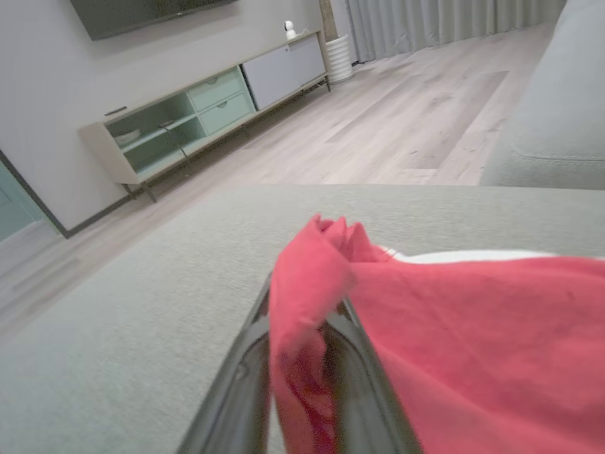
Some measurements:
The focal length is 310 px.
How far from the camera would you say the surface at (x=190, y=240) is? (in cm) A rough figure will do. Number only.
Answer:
41
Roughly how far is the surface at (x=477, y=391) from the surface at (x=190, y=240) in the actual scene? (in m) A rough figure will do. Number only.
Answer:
0.36
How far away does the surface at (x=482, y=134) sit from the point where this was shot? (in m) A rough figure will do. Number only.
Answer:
1.27
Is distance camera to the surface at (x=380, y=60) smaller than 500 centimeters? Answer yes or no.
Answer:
yes
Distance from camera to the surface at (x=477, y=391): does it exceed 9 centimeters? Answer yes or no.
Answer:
yes
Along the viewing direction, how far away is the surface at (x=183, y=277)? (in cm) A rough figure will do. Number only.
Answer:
33
